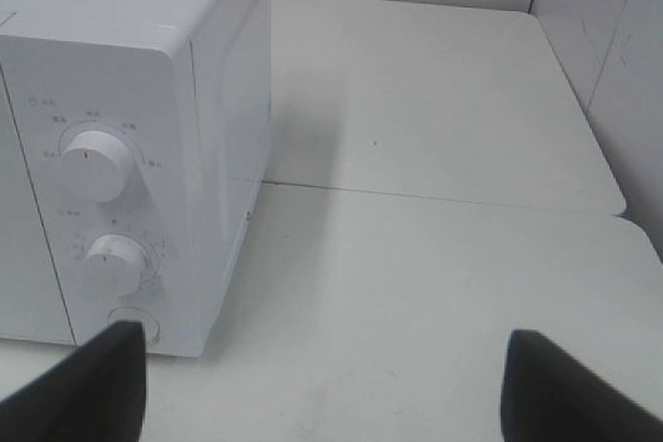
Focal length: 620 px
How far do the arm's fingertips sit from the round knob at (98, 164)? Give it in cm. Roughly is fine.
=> 26 centimeters
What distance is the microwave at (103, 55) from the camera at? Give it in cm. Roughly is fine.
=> 31 centimeters
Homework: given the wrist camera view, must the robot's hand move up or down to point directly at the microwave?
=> Up
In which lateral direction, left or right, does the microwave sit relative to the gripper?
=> Left
